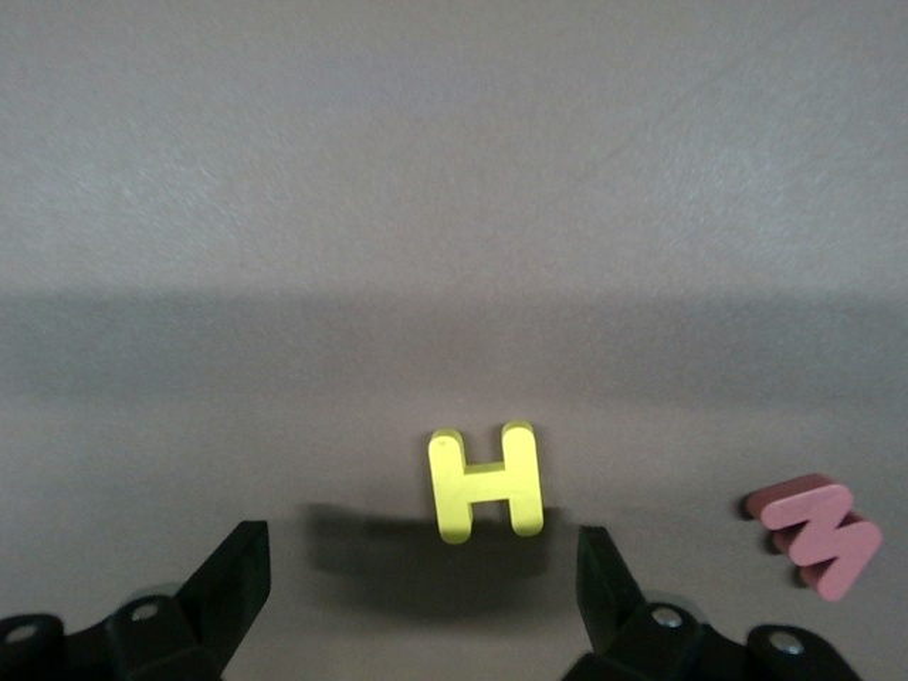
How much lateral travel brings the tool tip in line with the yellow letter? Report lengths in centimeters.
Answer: right by 1.1 cm
